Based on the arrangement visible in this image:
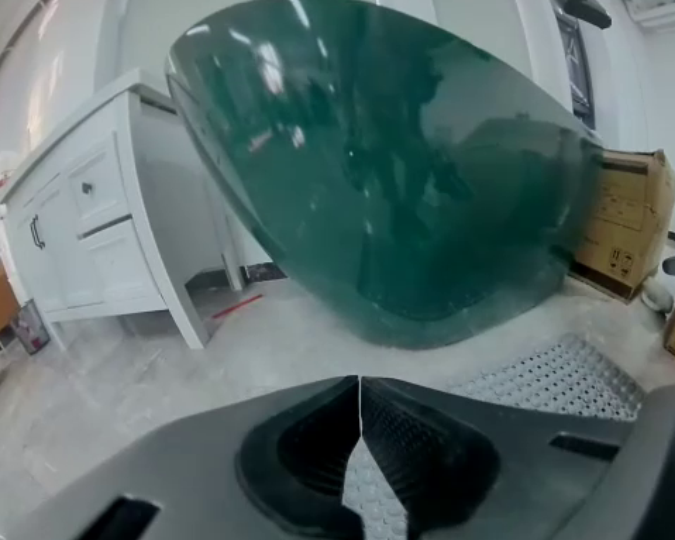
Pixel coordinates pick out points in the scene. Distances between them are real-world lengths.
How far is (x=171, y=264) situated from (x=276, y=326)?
1.179 feet

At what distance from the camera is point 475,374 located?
14.22 inches

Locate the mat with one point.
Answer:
[561,377]

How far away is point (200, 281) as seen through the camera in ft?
3.293

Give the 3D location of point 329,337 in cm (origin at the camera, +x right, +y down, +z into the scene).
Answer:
(-2.5, 18.5, 57.1)

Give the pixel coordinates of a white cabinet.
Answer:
(95, 230)

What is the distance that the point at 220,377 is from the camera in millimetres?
482

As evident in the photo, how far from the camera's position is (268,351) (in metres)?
0.554

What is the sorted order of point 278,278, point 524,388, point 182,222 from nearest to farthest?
1. point 524,388
2. point 182,222
3. point 278,278

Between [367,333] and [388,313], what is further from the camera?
[367,333]

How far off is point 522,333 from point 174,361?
997 mm

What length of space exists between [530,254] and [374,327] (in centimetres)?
37.9

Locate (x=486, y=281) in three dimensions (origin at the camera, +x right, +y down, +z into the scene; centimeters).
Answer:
(28.9, 2.2, 35.7)

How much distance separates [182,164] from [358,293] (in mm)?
748

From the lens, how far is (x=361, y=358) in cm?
48.1

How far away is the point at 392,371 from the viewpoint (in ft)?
1.410

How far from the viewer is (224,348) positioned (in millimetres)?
586

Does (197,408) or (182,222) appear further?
(182,222)

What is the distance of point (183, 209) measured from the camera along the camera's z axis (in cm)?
63.2
